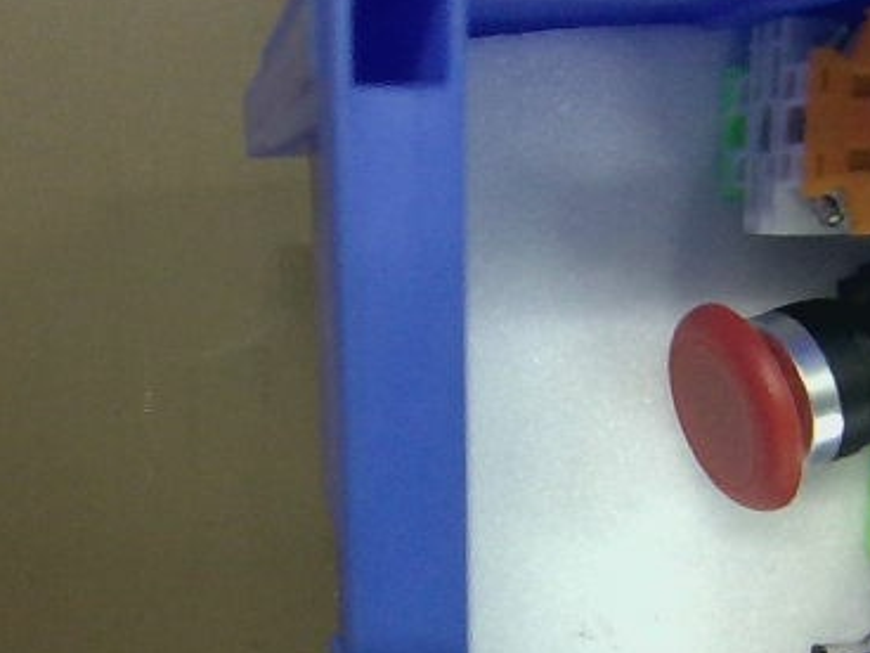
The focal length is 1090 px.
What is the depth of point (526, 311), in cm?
25.4
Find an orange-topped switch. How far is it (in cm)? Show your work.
Position in the image: (866, 81)
Edges: (856, 233), (869, 11)
Size in pixels = √((869 - 856)² + (233 - 11)²) = 222 px
Real size ≈ 4.3 cm
Depth = focal length × real size / size in pixels = 1090 × 4.3 / 222 = 21.1 cm
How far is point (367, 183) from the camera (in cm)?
9.9
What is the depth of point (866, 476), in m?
0.26
